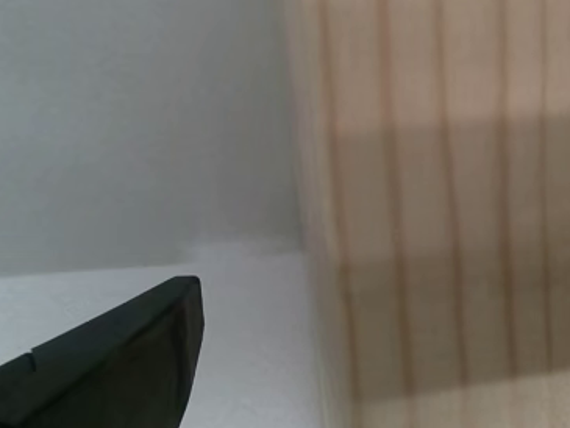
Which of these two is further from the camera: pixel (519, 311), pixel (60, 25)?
Pixel (60, 25) is the more distant one.
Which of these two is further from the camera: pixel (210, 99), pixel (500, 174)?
Pixel (210, 99) is the more distant one.
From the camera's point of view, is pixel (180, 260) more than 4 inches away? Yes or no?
yes
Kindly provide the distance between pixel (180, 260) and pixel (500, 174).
roughly 3.4 inches
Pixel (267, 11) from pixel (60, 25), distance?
Best guess: 1.6 inches.
